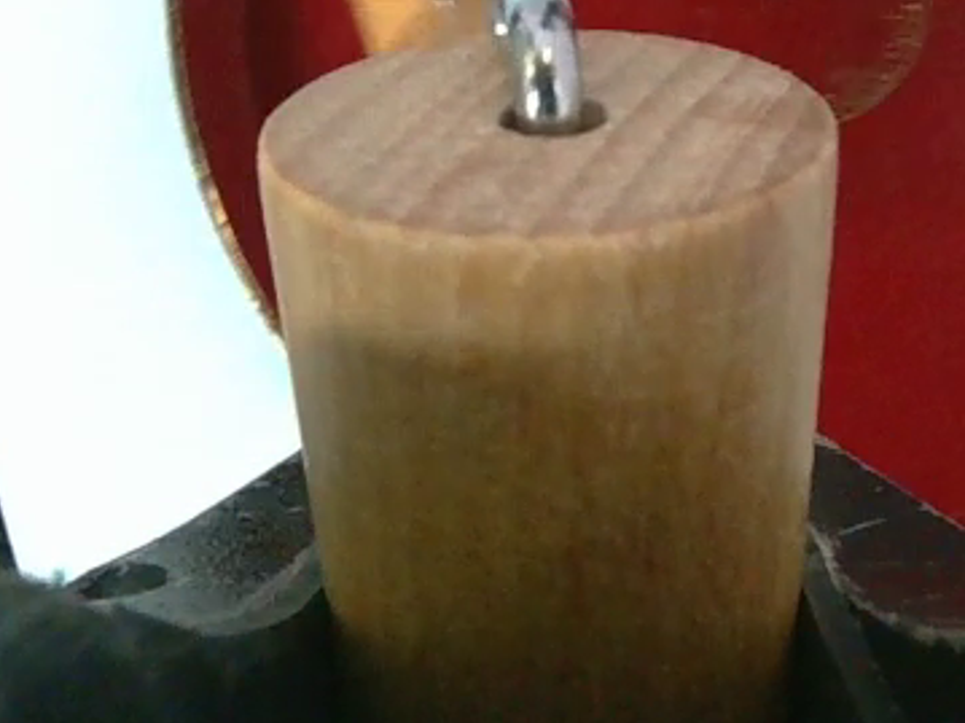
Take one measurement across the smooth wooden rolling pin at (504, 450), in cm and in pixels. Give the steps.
True size ≈ 3.4 cm
Edge pixels: (305, 450), (810, 450)
Size in pixels = 810 - 305 = 505 px
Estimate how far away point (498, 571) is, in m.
0.07
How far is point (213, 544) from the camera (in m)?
0.08
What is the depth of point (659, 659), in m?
0.08
